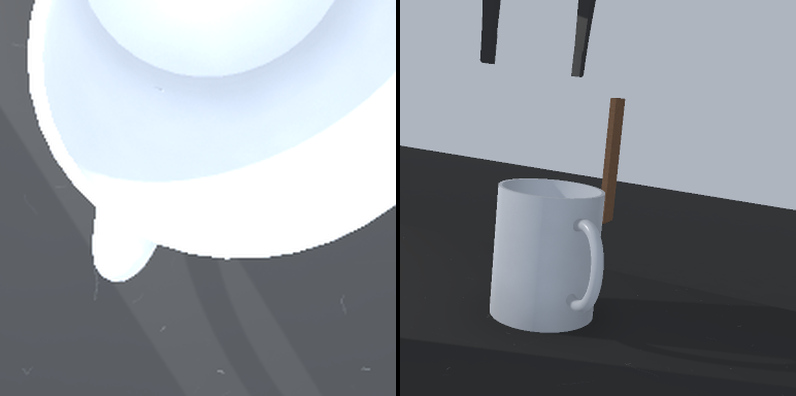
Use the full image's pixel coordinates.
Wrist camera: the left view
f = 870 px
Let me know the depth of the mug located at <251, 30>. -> About 288 mm
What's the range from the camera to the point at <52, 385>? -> About 360 mm
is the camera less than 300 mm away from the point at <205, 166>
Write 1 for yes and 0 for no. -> 1
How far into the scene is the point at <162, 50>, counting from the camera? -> About 289 mm
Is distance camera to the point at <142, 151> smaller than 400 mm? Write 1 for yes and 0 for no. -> 1
